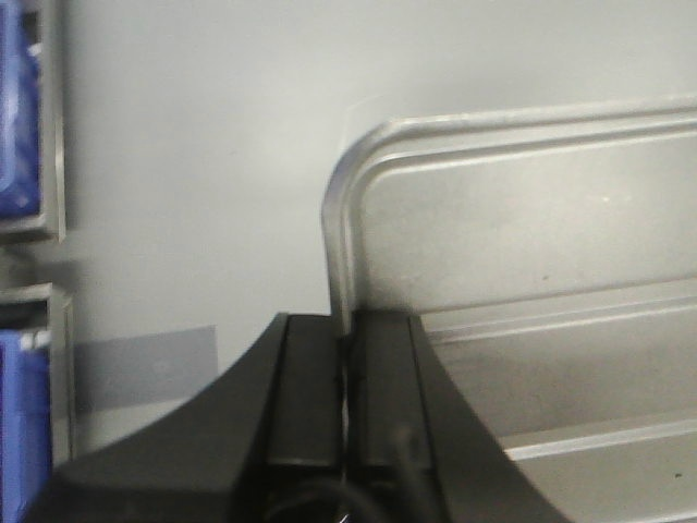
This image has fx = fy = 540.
Estimate the distance that separates point (x=395, y=432) and point (x=438, y=396). I need it in centimetres. A rough figure will do. Answer: 1 cm
Is point (x=383, y=209) nearer to the point the photo was taken from than point (x=345, y=426)? Answer yes or no. Answer: no
which of point (x=624, y=286) and point (x=395, y=432) does the camera see from farther away Answer: point (x=624, y=286)
Find the depth of point (x=293, y=352). I need it in centimetres. A rough figure will do. Answer: 10 cm
Is the camera closer to point (x=555, y=372) than to point (x=438, y=396)? Answer yes or no. Answer: no
